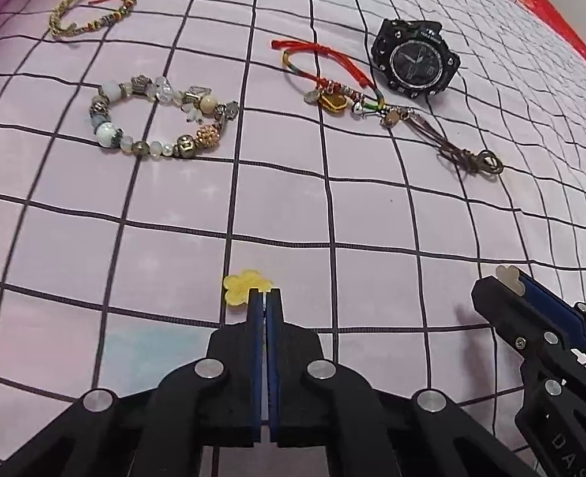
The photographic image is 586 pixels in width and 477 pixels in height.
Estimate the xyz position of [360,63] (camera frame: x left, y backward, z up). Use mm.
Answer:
(-53, -239, 129)

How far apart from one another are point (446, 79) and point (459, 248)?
128 mm

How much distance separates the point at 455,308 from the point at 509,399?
0.067m

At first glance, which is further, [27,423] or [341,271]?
[341,271]

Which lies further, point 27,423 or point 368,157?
point 368,157

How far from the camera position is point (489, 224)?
0.202 metres

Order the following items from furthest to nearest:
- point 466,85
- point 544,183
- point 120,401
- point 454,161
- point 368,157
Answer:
point 466,85
point 544,183
point 454,161
point 368,157
point 120,401

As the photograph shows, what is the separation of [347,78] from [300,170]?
0.096 m

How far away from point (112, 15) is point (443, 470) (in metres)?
0.275

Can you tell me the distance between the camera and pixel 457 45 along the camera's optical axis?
1.012 ft

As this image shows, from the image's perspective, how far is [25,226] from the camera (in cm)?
12.2

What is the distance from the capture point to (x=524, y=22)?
0.501 m

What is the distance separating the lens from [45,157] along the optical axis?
5.35 inches

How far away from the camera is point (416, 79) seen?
0.761 feet

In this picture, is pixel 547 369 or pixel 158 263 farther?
pixel 158 263

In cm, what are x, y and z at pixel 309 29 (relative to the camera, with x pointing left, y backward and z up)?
(-1.5, -23.6, 15.8)

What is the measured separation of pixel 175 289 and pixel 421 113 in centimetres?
20.5

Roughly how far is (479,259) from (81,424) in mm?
202

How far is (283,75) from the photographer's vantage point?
0.676 feet

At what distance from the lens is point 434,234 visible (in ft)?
0.605

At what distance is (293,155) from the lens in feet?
0.594

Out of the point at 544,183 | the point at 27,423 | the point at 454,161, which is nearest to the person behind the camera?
the point at 27,423

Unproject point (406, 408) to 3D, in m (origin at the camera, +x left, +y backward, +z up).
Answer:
(-0.027, -0.074, -0.040)
